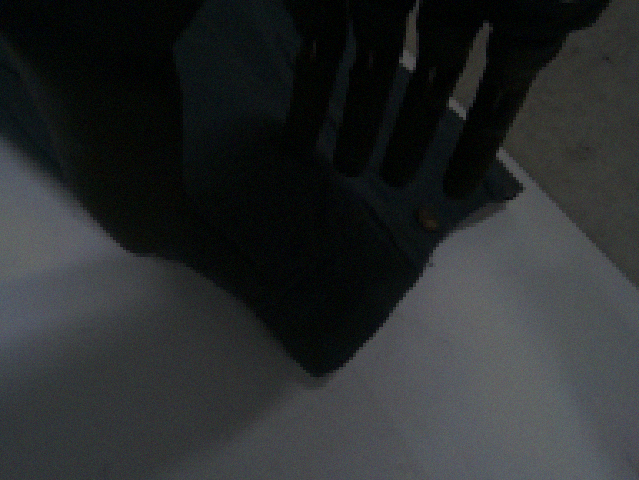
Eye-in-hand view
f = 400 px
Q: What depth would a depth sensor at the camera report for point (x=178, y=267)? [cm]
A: 16.0
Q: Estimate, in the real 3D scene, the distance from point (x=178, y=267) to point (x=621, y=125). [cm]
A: 61.1
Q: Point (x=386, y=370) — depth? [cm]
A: 18.7
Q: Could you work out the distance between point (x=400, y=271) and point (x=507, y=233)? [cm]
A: 21.9
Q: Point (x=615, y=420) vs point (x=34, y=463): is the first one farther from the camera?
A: Yes.
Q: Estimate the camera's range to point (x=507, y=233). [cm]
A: 38.3
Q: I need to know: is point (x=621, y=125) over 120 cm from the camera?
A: No.
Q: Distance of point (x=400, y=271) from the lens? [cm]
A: 21.6
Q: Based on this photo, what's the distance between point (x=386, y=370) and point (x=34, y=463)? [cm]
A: 13.6
